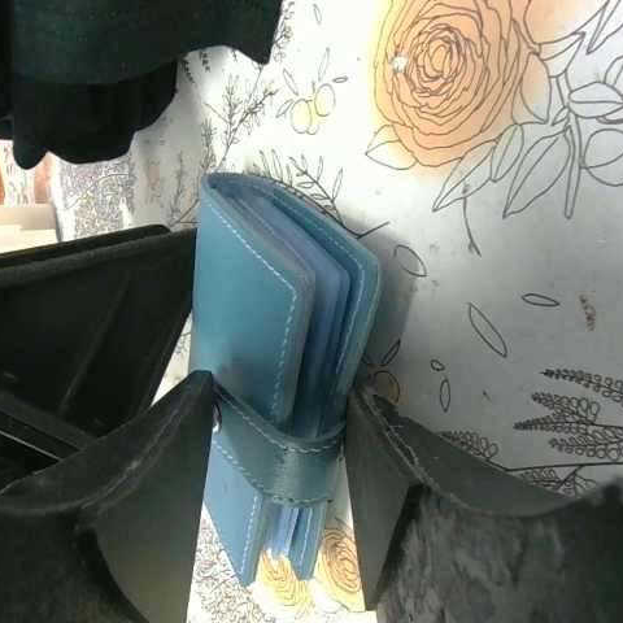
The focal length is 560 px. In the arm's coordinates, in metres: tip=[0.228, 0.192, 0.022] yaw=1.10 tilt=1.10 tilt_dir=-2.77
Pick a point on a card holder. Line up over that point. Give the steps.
Card holder: at (256, 299)
Where the gripper would land: (276, 386)
Error right in the picture ≈ 0.003 m
Error up in the picture ≈ 0.025 m
Picture right, in the arm's axes = (cos(yaw), sin(yaw)) = (cos(1.10), sin(1.10)) = (0.454, 0.891)
Picture up, in the arm's axes = (-sin(yaw), cos(yaw)) = (-0.891, 0.454)
Move = error right × picture right + error up × picture up = 0.003 × (0.454, 0.891) + 0.025 × (-0.891, 0.454) = (-0.021, 0.014) m
Goal = tip + move = (0.228, 0.192) + (-0.021, 0.014) = (0.207, 0.206) m
Distance to move = √((-0.021)² + 0.014²) = 0.025 m
Lined up before moving (within 0.02 m)? 0.025 ≥ 0.02, so no
